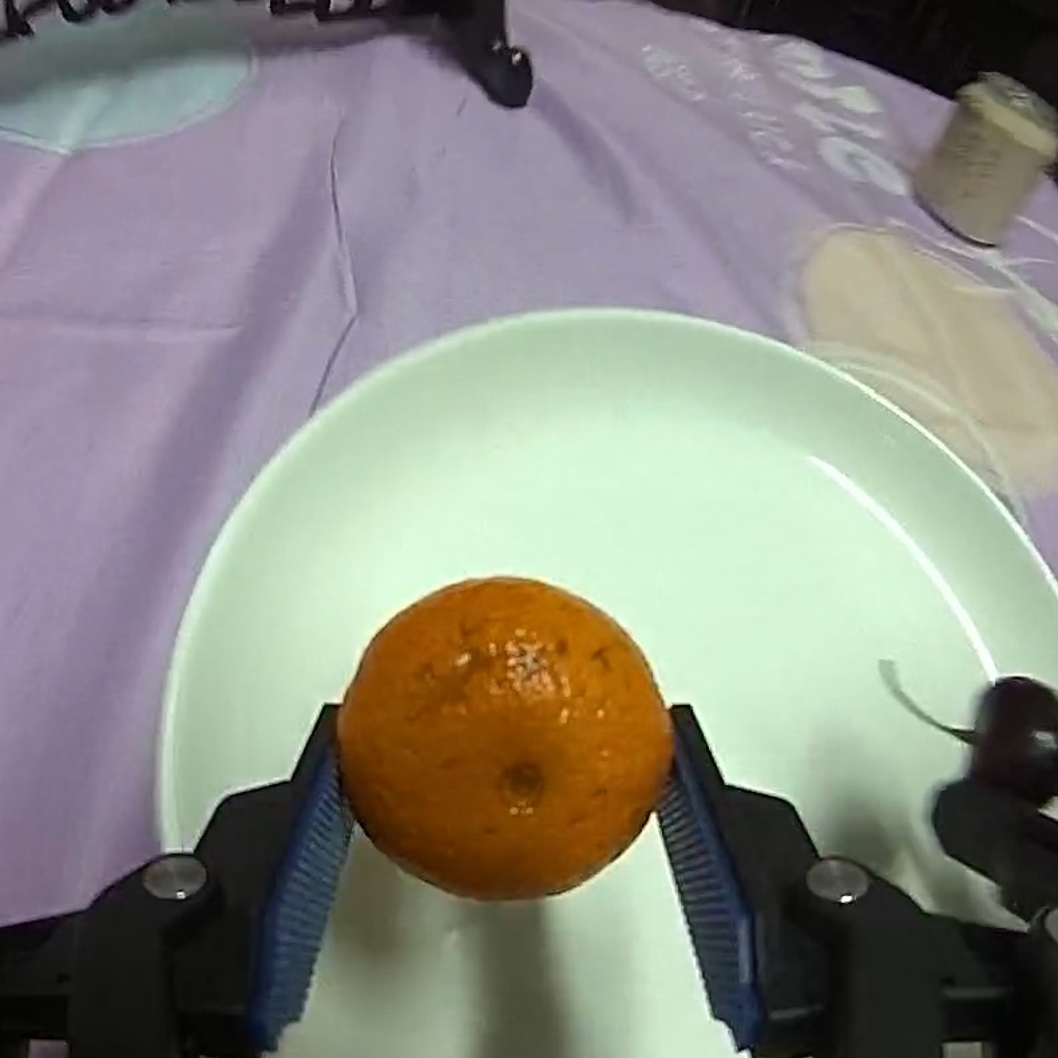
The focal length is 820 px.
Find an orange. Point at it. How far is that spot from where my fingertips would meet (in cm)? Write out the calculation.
Where the fingertips would meet: at (499, 728), depth ~ 13.1 cm
Orange: at (506, 736), depth ~ 9.2 cm
Ahead = object depth - fingertip depth = 9.2 - 13.1 = -3.9 cm
Right of the fingertips ~ 0.1 cm
Down from the fingertips ~ -0.9 cm
Total distance = sqrt(ahead**2 + right**2 + down**2) = sqrt((-3.9)**2 + 0.1**2 + (-0.9)**2) = 4.0 cm
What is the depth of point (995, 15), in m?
1.435
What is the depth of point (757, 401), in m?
0.242
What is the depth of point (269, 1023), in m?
0.062
